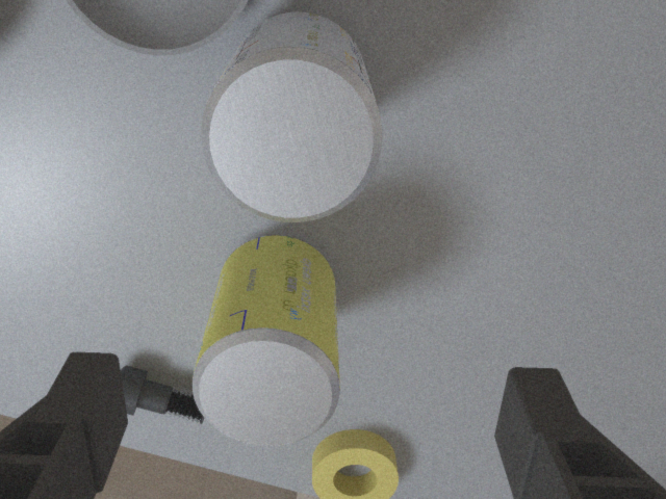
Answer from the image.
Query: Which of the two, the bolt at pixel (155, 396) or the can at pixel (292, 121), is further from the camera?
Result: bolt
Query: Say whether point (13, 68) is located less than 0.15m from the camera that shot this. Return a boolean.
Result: false
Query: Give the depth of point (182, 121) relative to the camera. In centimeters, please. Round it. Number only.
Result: 37
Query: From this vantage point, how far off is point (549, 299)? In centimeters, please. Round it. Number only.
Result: 43
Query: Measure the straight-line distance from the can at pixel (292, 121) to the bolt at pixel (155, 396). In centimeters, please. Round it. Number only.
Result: 25
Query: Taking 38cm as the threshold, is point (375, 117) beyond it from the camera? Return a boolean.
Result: false
